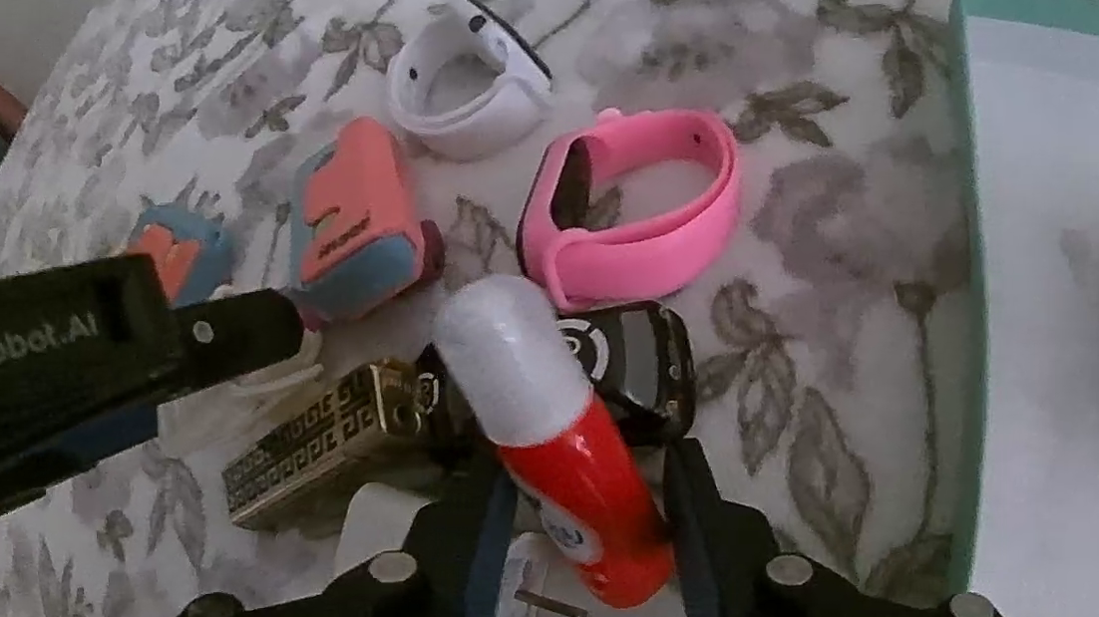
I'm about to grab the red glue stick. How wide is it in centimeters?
Around 1.9 cm
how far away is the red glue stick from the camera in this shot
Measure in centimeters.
Around 8.8 cm
